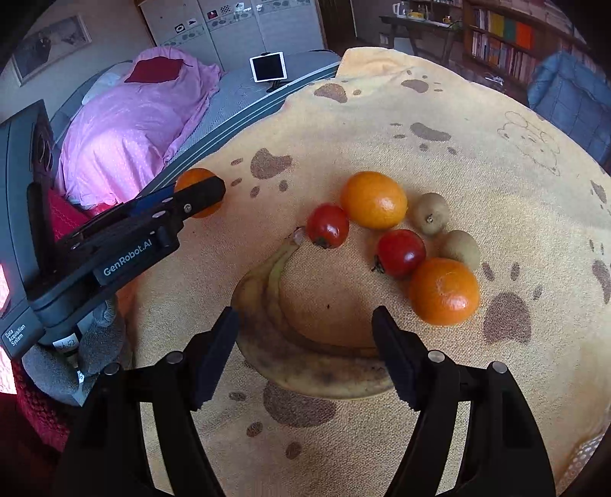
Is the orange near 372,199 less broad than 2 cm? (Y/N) N
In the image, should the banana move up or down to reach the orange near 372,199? up
